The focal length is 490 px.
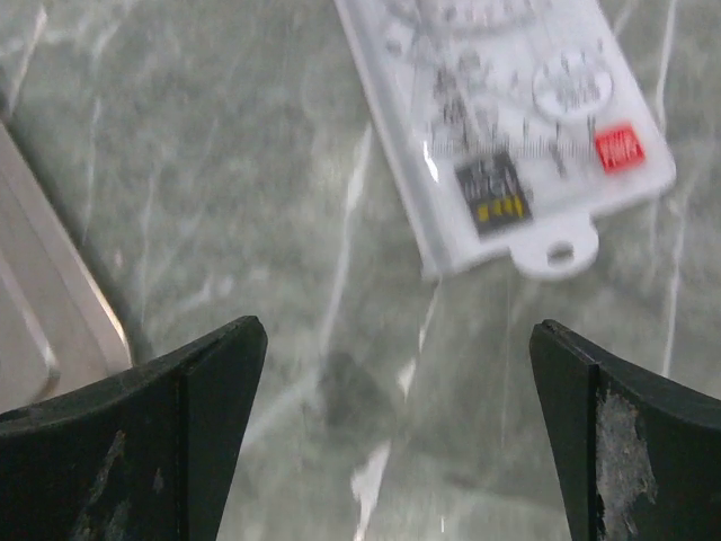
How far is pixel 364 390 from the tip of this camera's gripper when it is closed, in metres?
0.032

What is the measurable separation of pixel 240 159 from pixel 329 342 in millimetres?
81

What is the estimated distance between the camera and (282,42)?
19.6cm

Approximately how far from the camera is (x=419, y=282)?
165mm

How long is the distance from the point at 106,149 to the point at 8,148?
5.9cm

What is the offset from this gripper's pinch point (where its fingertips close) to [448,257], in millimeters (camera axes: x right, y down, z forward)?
(19, -22, 13)

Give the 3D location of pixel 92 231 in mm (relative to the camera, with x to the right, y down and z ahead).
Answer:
(-114, -17, 222)

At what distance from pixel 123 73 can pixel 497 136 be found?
6.63 inches

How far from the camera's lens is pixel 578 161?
0.149 meters

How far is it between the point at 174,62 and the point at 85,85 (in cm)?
4.9

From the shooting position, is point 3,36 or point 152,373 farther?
point 3,36

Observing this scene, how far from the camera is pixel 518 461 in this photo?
147 mm

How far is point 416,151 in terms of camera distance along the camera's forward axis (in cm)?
17.0

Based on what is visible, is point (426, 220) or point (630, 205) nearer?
point (630, 205)

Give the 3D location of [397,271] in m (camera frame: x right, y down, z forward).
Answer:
(0.013, 0.000, 0.169)

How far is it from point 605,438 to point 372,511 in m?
0.100

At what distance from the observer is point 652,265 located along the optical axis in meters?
0.138

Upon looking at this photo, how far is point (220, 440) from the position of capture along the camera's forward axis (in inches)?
4.85

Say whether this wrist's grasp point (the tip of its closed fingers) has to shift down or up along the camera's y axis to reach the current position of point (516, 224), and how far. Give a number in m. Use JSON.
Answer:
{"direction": "up", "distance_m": 0.033}

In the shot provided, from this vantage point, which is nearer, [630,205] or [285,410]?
[630,205]

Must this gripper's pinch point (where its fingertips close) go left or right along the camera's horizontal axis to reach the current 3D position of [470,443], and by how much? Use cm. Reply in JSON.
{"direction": "right", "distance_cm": 2.4}

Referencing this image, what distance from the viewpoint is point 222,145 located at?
20.2cm

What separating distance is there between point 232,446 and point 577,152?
0.133 meters

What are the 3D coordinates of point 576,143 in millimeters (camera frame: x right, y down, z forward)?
(70, -41, 150)

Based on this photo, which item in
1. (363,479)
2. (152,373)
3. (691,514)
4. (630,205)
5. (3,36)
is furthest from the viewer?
(3,36)

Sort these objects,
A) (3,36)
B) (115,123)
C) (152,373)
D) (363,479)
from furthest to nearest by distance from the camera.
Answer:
1. (3,36)
2. (115,123)
3. (363,479)
4. (152,373)

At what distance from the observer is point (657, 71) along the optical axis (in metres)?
0.143
